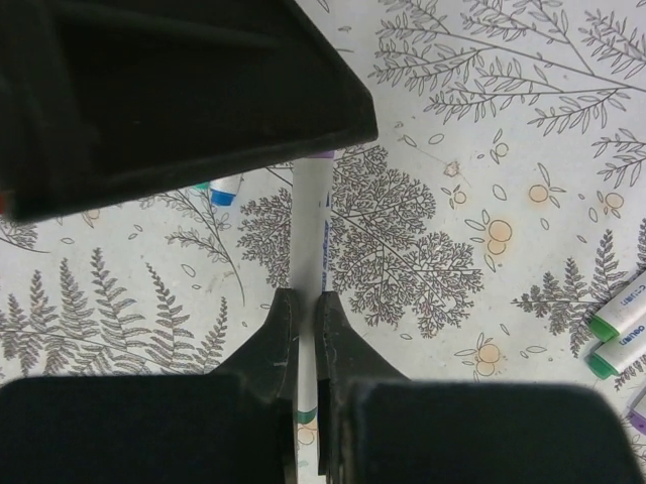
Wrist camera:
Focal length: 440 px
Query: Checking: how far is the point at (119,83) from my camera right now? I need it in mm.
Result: 70 mm
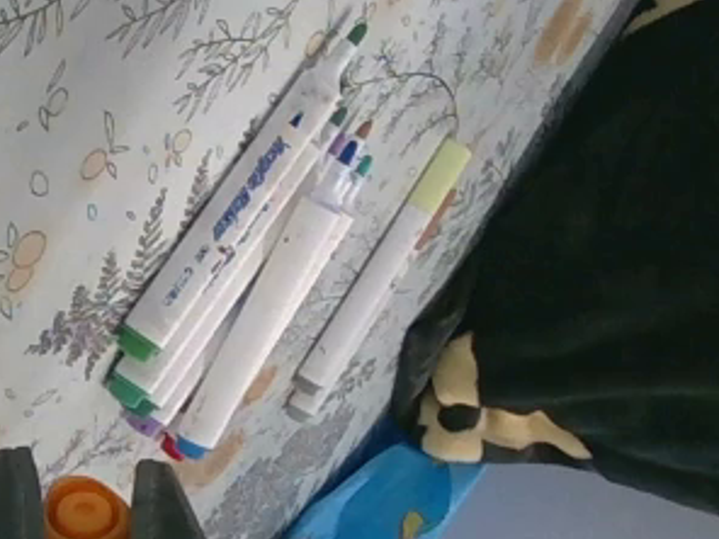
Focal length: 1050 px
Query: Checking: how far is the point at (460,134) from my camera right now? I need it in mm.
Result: 467 mm
